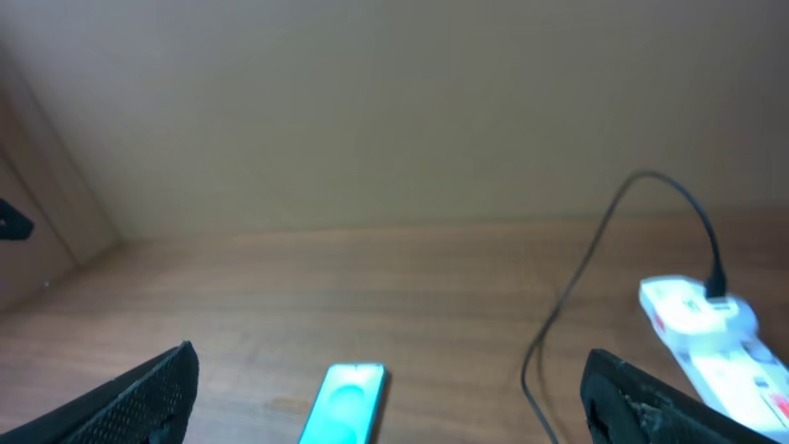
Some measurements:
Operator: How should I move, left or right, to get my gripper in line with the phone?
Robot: Left.
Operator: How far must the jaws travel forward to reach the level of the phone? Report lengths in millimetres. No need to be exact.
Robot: 198 millimetres.
